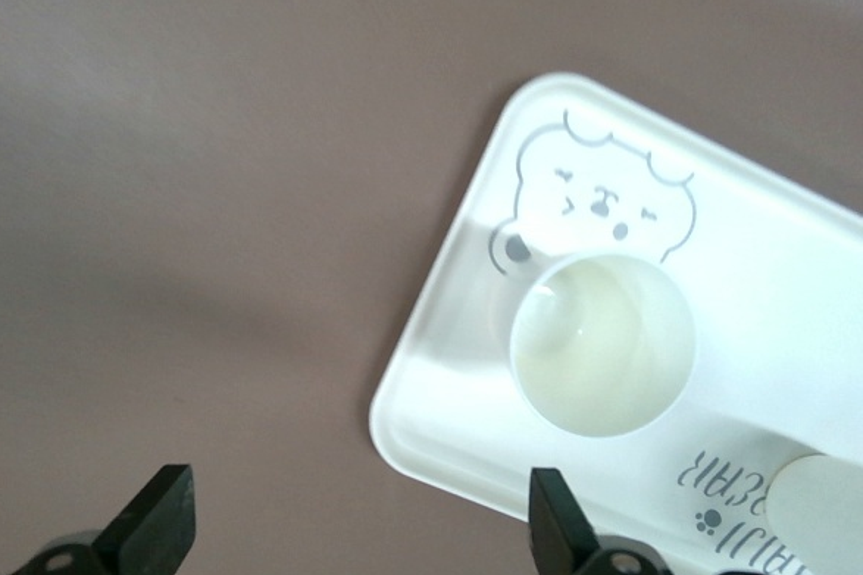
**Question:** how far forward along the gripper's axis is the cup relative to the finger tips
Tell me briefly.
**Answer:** Roughly 14.5 cm.

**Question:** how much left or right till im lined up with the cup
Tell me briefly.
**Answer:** 12.1 cm right.

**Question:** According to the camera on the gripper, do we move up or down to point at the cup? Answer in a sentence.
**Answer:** Head up to aim at the cup.

